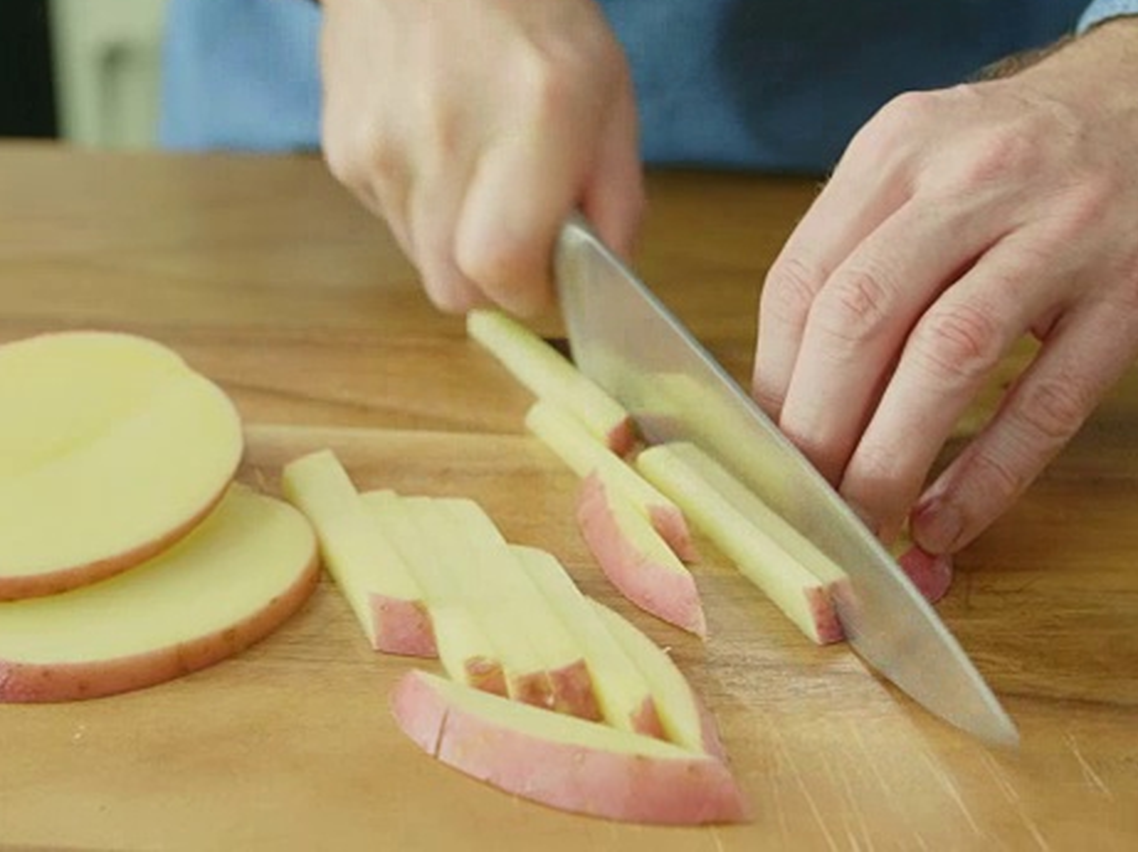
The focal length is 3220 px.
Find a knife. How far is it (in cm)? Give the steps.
Position in the image: (766, 467)
Endpoints: (559, 235), (1008, 739)
Size in the image = √((1008 - 559)² + (739 - 235)²) = 675 px
Physical size ≈ 16.8 cm
Depth = focal length × physical size / size in the image = 3220 × 16.8 / 675 = 80.1 cm
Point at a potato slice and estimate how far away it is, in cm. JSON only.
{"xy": [117, 616], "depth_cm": 75.4}
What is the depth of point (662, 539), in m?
0.801
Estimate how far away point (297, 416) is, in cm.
86.5
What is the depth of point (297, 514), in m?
0.802
